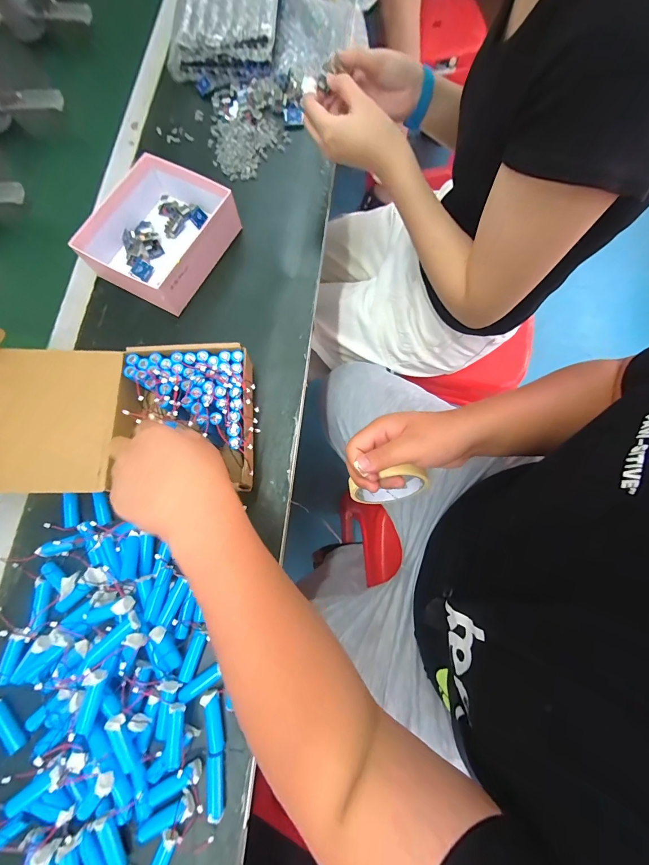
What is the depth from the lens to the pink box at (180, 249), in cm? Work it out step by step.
Opposite edges: (198, 174), (116, 286)
Real span across the view ≈ 18.6 cm
Span in the image = √((198 − 116)² + (286 − 174)²) = 139 px
Focal length ≈ 340 px
Distance from the camera = focal length × real span / span in the image = 340 × 18.6 / 139 = 45.5 cm
